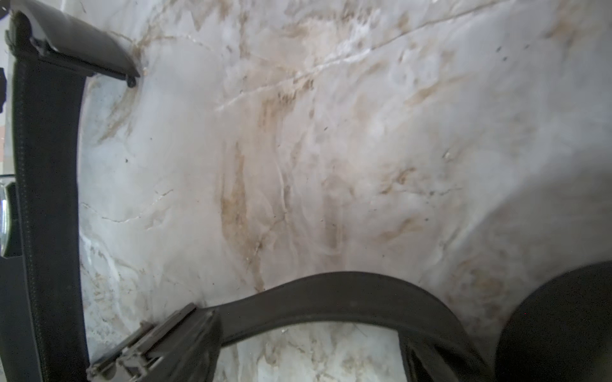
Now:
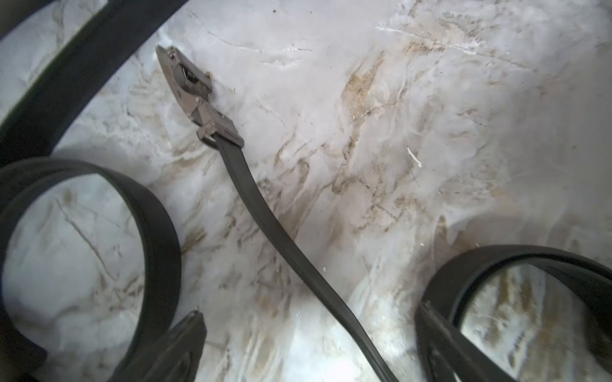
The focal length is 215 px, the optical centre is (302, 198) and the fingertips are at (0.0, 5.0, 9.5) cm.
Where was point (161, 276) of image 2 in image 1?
out of view
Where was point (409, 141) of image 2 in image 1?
[325, 269]
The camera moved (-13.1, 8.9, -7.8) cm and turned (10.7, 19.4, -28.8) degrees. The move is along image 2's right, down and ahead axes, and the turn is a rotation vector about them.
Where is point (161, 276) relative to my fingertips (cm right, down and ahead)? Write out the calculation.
In image 1: out of view, so can't triangulate
Depth by eye ≈ 14.4 cm
Right of the camera ≈ -9.5 cm
Down from the camera ≈ 4.9 cm
Offset = (right, down, depth) - fingertips = (-9.5, 4.9, 14.4) - (0.0, 5.0, 9.5) = (-9.5, -0.1, 4.9) cm
Between the fingers? no
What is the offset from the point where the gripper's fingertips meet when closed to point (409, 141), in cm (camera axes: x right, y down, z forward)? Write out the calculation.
In image 1: (325, 269)
Lens distortion: small
Without the rotation = (325, 269) rotated by (-10.7, -19.4, 28.8) degrees = (199, 304)
Shift in x = 199 - 409 = -210 px
Pixels from centre = 199 - 302 = -103 px
Depth = (focal length · move right - pixels from centre · move ahead) / shift = (215 · (-13.1) - (-103) · (-7.8)) / (-210) = (-2816.5 - 803.4) / (-210) = -3619.9 / (-210) = 17.2 cm
Right of the camera ≈ 8.6 cm
Down from the camera ≈ -4.3 cm
Offset = (right, down, depth) - fingertips = (8.6, -4.3, 17.2) - (0.0, 5.0, 9.5) = (8.6, -9.3, 7.7) cm
Between the fingers? no
